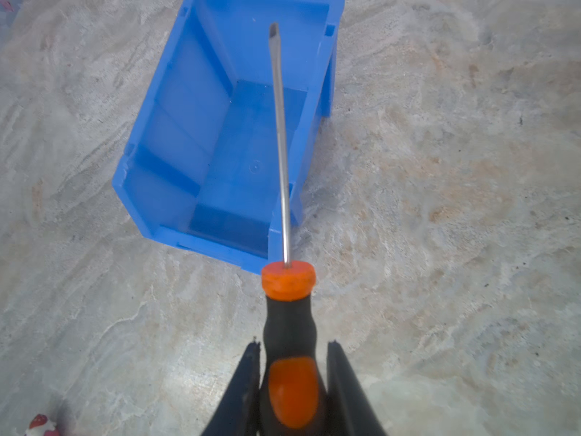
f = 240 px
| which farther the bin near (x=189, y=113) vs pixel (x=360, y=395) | the bin near (x=189, y=113) |
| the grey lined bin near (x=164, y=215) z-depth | not found |
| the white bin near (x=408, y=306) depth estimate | can't see any white bin |
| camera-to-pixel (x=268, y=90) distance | 32.9 cm |
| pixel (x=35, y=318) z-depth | 32.7 cm |
